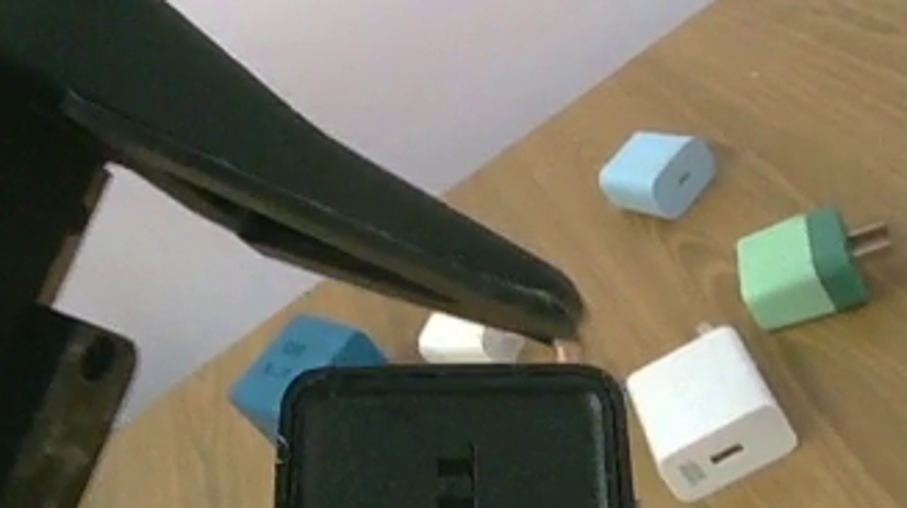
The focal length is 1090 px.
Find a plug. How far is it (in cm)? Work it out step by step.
Location: (714, 423)
Edges: (671, 354), (739, 475)
Apparent size = √((739 − 671)² + (475 − 354)²) = 139 px
Physical size ≈ 5.3 cm
Depth = focal length × physical size ÷ apparent size = 1090 × 5.3 ÷ 139 = 41.6 cm
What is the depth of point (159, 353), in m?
0.767
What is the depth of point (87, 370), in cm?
16.4
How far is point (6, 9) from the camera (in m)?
0.119
